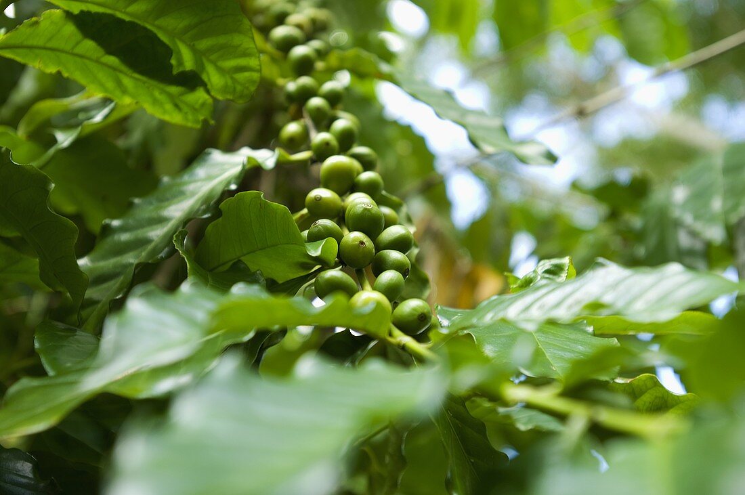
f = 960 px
> the broad glossy leaf at 604,295 further than 50 centimetres from cam
no
> Which is nearer in depth, the leaf stem at 594,411 or the green coffee cherry at 370,300?
the leaf stem
> Between the broad glossy leaf at 604,295 and the green coffee cherry at 370,300, how far is it? I need it in cm. Roughly is fine. Don't use digits.
eight centimetres
